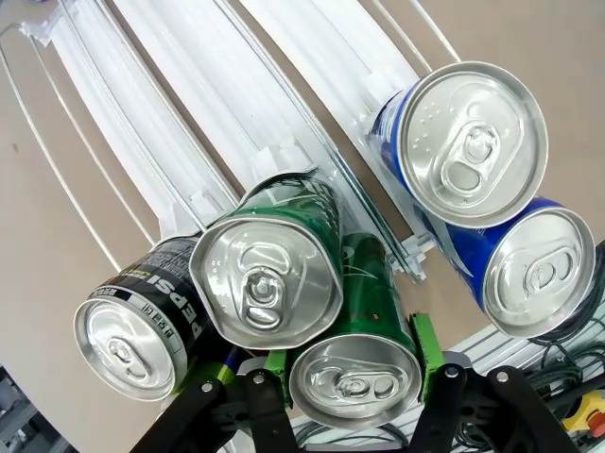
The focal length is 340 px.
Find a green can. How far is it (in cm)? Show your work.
Location: (266, 268)
Edges: (191, 261), (340, 258)
Size in pixels = sqrt((340 - 191)**2 + (261 - 258)**2) = 149 px
True size ~ 5.0 cm
Depth = focal length * true size / size in pixels = 340 * 5.0 / 149 = 11.4 cm
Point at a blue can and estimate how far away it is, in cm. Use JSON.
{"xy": [526, 268], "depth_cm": 10.0}
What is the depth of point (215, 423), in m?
0.096
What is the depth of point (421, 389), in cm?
10.7
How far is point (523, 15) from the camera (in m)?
0.184
